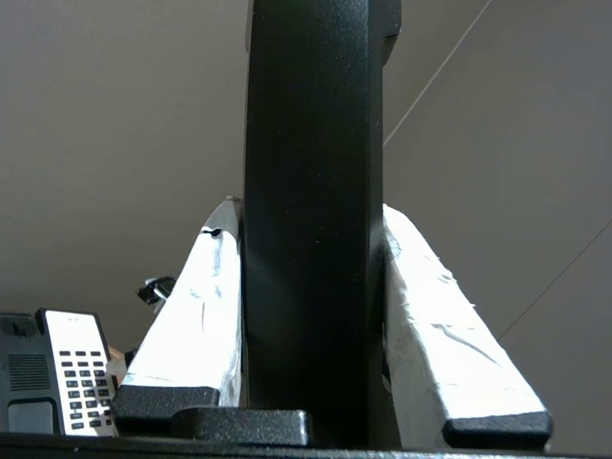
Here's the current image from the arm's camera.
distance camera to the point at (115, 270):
782 mm.
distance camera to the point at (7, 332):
525 mm.
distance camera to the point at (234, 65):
713 mm.
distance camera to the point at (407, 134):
1124 mm.
